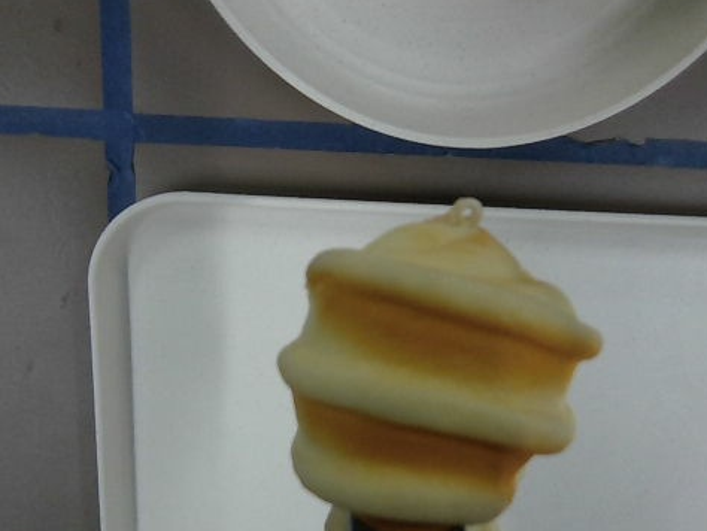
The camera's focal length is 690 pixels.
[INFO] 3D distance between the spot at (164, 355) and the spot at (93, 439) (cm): 4.7
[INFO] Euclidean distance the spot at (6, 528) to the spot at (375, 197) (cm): 20.0
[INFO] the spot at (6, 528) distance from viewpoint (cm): 27.8
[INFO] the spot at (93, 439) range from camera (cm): 27.0
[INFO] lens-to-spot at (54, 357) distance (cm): 26.1
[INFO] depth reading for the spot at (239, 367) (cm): 26.3
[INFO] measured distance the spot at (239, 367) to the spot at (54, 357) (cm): 7.0
